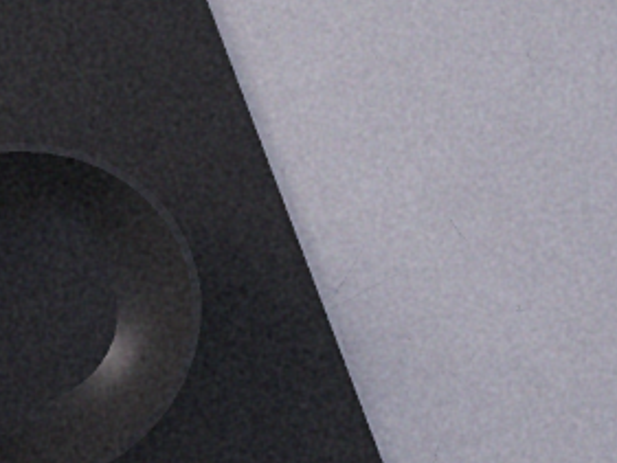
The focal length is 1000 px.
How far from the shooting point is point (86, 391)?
0.37 metres

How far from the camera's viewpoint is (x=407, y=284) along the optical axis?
410 mm

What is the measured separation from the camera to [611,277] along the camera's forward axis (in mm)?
427

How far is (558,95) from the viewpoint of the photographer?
434mm

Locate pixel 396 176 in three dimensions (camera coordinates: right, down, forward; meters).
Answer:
(0.037, -0.023, 0.415)

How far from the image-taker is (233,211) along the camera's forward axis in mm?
398

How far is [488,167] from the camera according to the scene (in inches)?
16.64

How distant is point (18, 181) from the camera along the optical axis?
0.37 metres

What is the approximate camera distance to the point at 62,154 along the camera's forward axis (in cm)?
35.5

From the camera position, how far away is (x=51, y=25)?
1.295 feet
